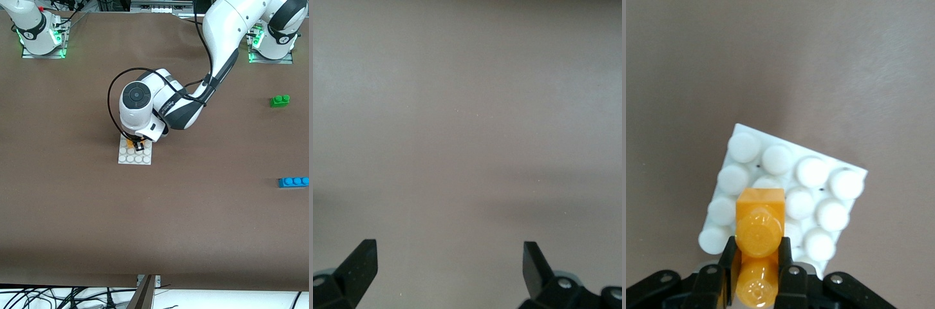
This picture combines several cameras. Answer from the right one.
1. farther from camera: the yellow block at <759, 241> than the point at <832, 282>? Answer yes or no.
yes
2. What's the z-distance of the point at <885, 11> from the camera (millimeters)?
~209 mm
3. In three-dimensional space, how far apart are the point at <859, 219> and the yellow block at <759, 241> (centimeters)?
~13.4 cm
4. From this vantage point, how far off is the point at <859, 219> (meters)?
~0.239 m
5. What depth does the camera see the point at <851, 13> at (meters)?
~0.211 m
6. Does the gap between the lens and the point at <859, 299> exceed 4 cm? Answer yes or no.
yes
